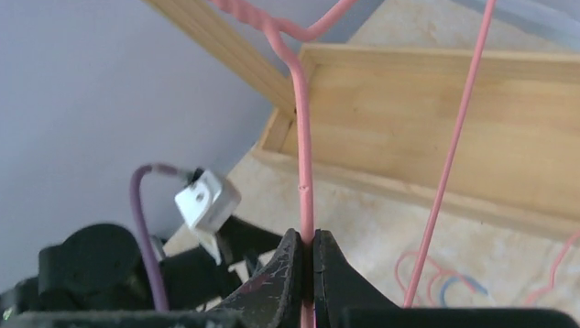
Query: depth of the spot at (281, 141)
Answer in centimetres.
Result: Its depth is about 72.9 centimetres.
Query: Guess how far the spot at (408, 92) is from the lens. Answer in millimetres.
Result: The camera is 644 millimetres from the spot at (408, 92).
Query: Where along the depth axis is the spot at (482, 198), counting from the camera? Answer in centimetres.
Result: About 51.6 centimetres from the camera.
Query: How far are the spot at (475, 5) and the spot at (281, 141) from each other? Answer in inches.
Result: ~16.0 inches
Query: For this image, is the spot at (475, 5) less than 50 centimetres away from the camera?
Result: no
